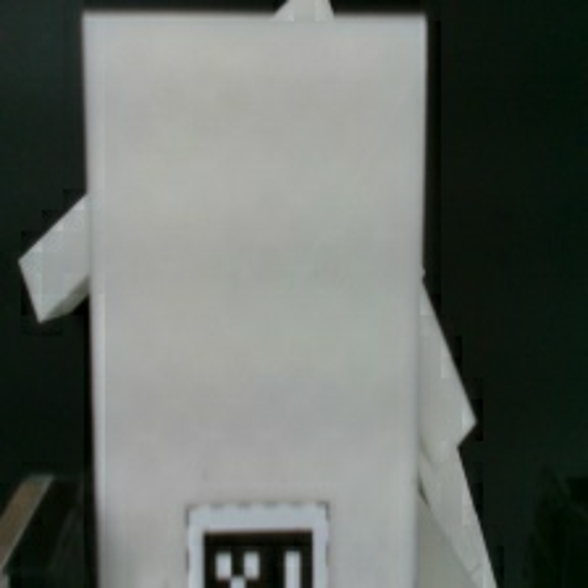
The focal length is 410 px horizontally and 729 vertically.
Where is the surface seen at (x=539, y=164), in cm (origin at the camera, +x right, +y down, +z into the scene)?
(13.5, -4.0, 23.3)

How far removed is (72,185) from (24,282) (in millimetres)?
42

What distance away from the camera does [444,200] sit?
0.23 m

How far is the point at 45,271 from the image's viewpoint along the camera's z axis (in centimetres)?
21.0

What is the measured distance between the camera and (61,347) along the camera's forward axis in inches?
9.39

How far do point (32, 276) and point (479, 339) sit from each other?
0.24 metres

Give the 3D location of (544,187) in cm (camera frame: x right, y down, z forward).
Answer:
(13.8, -3.2, 23.4)

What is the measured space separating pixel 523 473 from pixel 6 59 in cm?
32.3

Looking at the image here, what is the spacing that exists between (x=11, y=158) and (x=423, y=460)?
245 mm

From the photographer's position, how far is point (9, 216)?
0.24 meters

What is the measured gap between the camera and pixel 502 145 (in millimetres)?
233

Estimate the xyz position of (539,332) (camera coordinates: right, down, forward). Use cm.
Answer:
(13.7, 1.4, 23.7)

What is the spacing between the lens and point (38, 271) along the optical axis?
0.21 m

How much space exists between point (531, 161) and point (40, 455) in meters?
0.30

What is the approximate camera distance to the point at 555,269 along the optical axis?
236mm

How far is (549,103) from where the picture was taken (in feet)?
0.76

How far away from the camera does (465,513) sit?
214 millimetres
